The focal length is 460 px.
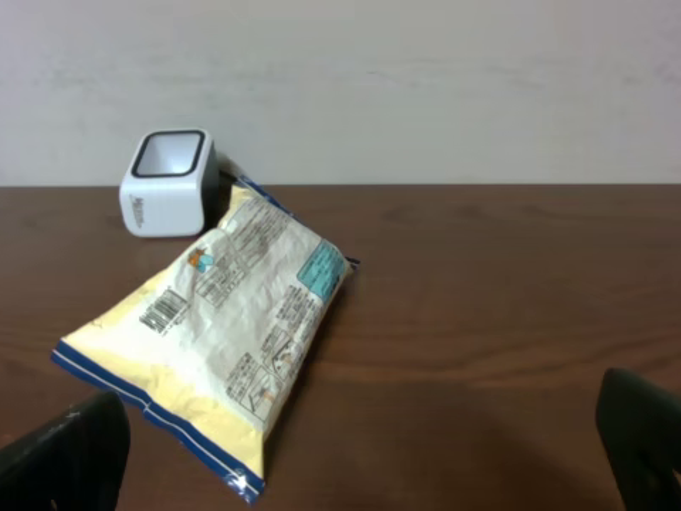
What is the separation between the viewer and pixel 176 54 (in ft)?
1.79

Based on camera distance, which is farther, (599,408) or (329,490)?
(329,490)

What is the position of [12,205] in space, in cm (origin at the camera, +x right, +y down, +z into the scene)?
(-43.0, -6.6, 60.7)

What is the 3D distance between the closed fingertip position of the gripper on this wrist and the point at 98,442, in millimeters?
46

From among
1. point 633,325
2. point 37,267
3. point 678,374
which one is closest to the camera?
point 678,374

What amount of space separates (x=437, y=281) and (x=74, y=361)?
28.8cm

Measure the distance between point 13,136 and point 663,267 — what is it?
2.579ft

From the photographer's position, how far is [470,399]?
30.3 centimetres

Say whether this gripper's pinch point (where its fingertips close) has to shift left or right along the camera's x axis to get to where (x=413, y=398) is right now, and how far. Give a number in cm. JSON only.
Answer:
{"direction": "right", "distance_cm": 4.7}

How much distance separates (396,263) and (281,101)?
0.26 metres

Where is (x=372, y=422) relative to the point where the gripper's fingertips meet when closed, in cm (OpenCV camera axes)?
(1.9, 7.1, 19.7)

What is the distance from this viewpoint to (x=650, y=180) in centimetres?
57.4

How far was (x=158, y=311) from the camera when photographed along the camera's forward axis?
25.9 centimetres

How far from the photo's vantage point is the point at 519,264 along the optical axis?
0.43 meters

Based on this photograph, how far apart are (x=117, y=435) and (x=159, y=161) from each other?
48.1 cm

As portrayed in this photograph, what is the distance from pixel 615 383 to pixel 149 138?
0.55 meters

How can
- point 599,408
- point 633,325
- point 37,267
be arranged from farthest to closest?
1. point 37,267
2. point 633,325
3. point 599,408

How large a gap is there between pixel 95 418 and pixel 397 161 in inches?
21.41

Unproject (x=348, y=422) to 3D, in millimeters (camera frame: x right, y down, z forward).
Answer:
(5, 106, 293)

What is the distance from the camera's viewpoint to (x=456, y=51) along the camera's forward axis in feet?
1.69

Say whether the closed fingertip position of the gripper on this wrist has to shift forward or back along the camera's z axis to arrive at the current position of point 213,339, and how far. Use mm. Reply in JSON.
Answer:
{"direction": "forward", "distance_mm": 172}

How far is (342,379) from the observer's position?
32.3 cm

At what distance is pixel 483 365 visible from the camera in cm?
32.7

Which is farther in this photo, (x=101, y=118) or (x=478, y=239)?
(x=101, y=118)

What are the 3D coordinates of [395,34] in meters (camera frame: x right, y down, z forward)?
(0.062, -0.248, 0.513)

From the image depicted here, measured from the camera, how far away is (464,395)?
1.001 feet

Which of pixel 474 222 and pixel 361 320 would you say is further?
pixel 474 222
